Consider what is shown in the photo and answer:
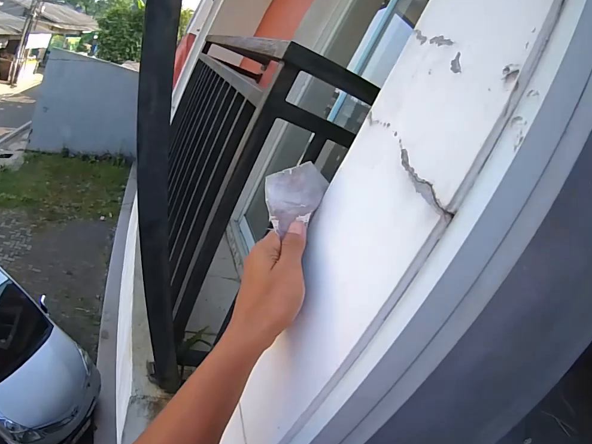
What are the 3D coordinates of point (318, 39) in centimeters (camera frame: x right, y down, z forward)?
(11.2, -92.6, 171.1)

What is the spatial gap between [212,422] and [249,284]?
0.130m

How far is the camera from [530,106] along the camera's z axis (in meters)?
0.205

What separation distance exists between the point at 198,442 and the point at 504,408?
21.17 inches

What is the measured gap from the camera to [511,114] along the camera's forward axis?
0.217m

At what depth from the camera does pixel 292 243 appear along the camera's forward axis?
0.364 m

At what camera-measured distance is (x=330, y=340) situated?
31.8 centimetres

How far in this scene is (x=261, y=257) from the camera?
1.134ft

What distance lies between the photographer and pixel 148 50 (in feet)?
1.656

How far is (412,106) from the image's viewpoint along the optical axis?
0.997 ft

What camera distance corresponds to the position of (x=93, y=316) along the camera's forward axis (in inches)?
233.06

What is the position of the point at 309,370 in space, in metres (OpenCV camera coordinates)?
(0.012, 0.141, 0.332)

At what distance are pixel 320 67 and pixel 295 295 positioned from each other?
48.0 centimetres

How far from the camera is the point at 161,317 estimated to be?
766 mm

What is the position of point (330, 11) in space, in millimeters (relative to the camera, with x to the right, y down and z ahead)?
(174, -1085, 1678)
